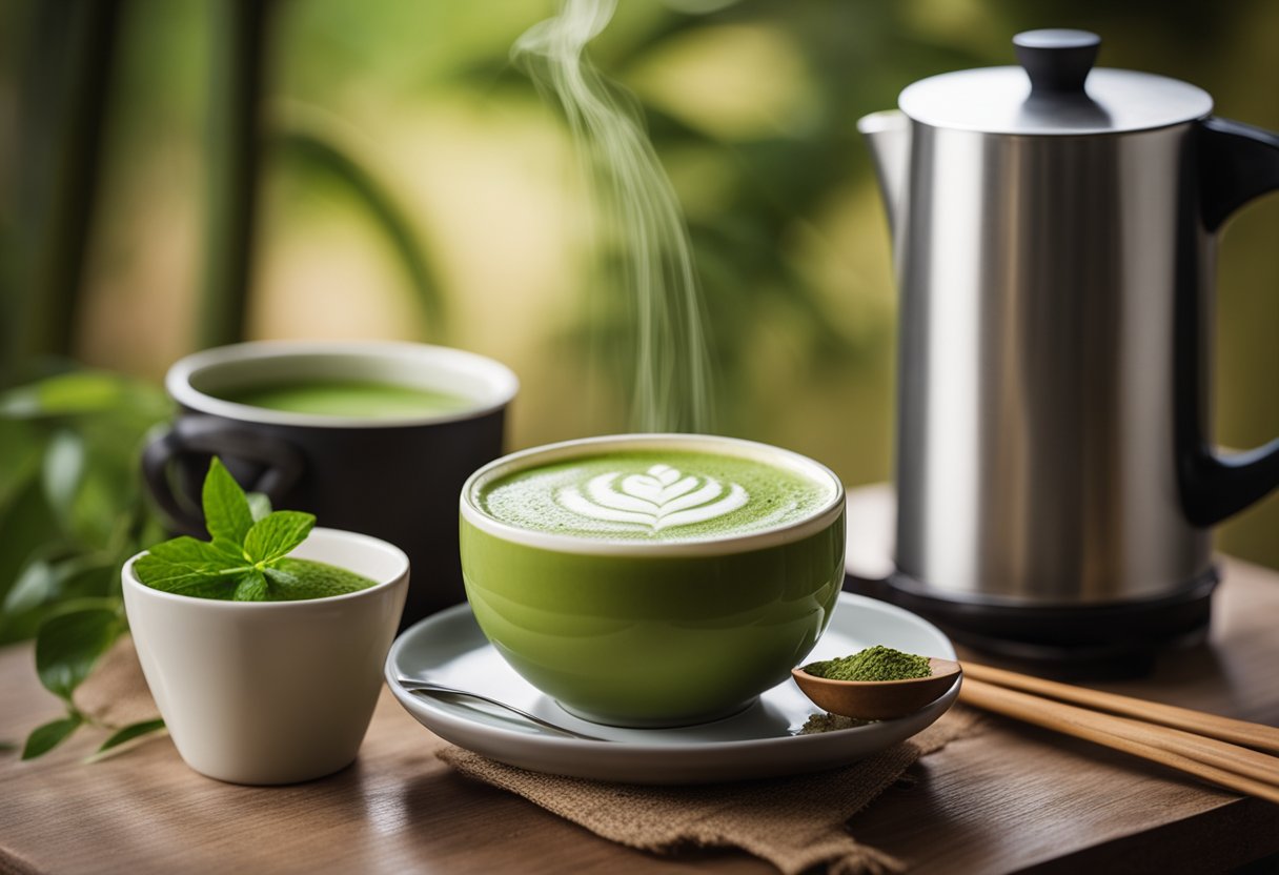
Relative to the camera, the small white cup sits at a depth of 562 millimetres.
Relative to the camera, the white saucer sits at a depth of 539 millimetres.
Relative to the camera, the silver spoon at pixel (492,701) sits at a depth of 577 millimetres.
Relative to the camera, the green ceramic mug at pixel (652,569) sits at a depth of 542 millimetres.
